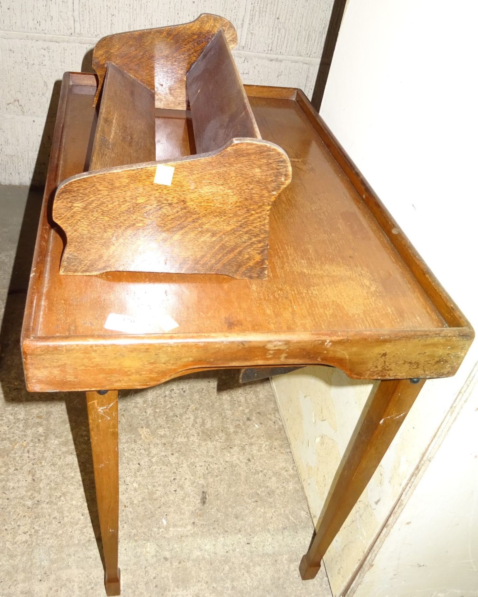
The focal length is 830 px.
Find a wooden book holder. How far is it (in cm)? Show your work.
Position in the image: (172, 188)
Edges: (162, 270), (186, 23)
Apparent size = sqrt((186 - 162)^2 + (270 - 23)^2) = 248 px
Real size: about 29.0 cm
Depth = focal length * real size / apparent size = 830 * 29.0 / 248 = 97.1 cm
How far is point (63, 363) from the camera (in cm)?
89.9
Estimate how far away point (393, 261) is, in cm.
108.1
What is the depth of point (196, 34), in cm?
127.6
